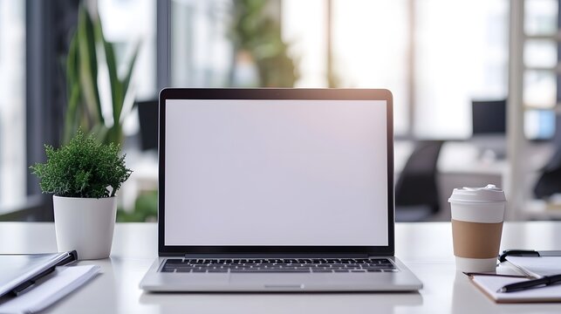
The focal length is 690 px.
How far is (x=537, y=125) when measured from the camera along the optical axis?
460 cm

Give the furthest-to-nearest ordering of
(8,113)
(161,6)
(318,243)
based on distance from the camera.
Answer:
(161,6) → (8,113) → (318,243)

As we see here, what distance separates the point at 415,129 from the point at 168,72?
231 cm

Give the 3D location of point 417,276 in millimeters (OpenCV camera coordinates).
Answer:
(186, 163, 941)

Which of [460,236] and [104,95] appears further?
[104,95]

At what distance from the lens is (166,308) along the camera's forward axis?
0.78 meters

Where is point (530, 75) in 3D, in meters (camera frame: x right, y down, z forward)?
(1.33, -0.43, 3.70)

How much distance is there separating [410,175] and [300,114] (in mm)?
2701

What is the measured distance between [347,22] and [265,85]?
3.52 feet

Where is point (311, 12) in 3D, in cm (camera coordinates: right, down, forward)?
(28, -131, 629)

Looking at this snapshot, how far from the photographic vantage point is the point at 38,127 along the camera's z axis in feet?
10.3

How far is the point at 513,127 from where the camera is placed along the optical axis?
11.3ft

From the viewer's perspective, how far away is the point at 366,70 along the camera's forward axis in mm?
6125

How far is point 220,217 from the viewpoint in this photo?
103 cm

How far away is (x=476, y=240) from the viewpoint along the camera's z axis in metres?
0.94

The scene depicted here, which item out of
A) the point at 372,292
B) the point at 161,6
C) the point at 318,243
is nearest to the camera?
the point at 372,292

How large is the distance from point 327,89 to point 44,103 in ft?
7.97

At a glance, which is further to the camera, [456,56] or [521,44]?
[456,56]

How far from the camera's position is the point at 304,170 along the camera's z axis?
3.43 feet

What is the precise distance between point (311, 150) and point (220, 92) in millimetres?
163

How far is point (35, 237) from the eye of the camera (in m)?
1.26

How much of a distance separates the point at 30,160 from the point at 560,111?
2522 mm

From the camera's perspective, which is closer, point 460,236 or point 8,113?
point 460,236
